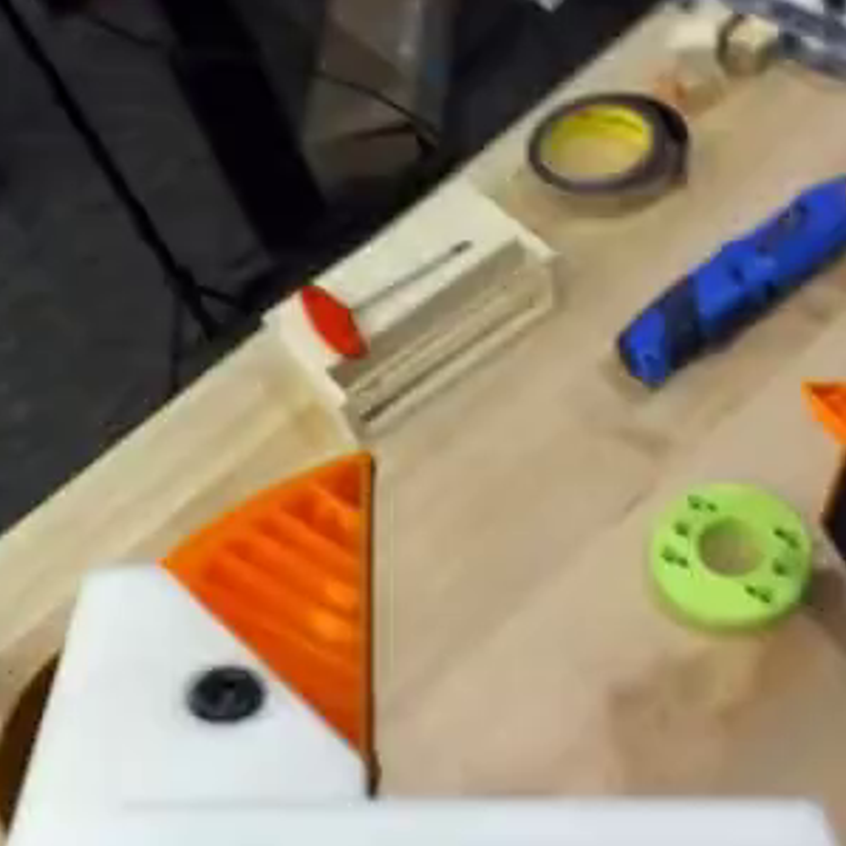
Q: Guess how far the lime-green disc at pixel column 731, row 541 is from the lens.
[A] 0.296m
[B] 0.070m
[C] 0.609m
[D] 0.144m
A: [C] 0.609m
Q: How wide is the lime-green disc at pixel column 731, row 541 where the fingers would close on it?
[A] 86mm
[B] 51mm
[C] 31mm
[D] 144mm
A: [A] 86mm
